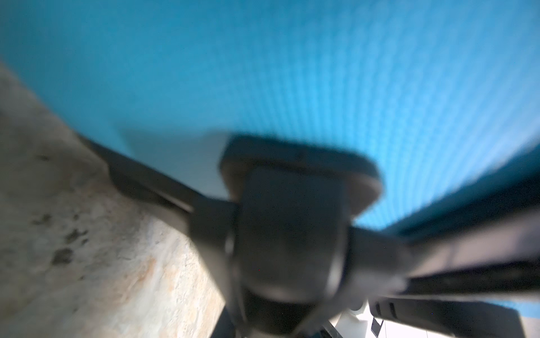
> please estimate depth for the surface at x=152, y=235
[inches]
That's 3.6 in.
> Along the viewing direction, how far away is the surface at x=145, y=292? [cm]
Roughly 9.3 cm.
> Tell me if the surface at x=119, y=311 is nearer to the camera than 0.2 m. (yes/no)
yes
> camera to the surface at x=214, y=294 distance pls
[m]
The camera is 0.190 m from the surface at x=214, y=294.
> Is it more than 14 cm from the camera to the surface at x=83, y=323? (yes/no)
no
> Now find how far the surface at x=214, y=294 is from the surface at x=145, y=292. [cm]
Looks like 11.4 cm.
